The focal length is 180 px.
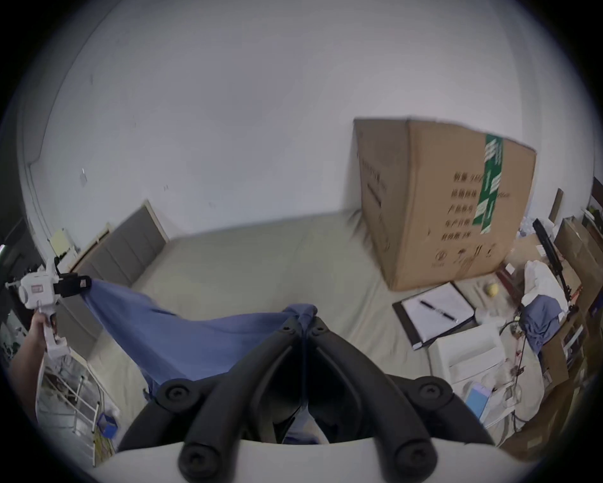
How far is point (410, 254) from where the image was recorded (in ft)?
1.449

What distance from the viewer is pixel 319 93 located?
0.682 metres

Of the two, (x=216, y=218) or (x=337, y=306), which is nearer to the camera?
(x=337, y=306)

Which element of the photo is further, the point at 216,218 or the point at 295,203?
the point at 216,218

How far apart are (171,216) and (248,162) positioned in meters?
0.792

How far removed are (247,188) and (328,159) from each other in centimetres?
49.2

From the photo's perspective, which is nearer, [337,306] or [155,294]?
[337,306]

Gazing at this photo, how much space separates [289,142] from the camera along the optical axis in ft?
2.778

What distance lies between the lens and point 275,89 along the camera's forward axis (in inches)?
26.76

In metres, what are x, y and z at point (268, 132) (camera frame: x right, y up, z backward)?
(-0.173, 0.565, -0.817)

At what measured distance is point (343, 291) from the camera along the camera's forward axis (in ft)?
1.900

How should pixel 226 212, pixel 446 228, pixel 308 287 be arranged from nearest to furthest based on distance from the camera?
1. pixel 446 228
2. pixel 308 287
3. pixel 226 212

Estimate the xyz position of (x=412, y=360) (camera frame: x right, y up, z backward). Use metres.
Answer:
(0.285, -0.307, -0.343)

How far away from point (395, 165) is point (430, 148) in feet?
0.387

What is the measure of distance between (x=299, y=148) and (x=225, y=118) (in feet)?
1.465

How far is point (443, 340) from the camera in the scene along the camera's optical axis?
1.008 ft

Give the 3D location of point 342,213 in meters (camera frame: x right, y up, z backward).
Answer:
(0.233, 0.161, -1.011)

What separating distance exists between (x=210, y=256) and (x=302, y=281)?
56.5 centimetres

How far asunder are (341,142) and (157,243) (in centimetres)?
147.7

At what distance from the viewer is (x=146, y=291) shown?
2.474 ft

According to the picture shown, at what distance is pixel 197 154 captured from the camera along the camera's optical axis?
0.890 m

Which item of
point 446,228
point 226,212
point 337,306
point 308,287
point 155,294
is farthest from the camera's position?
point 226,212

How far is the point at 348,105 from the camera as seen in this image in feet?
2.315
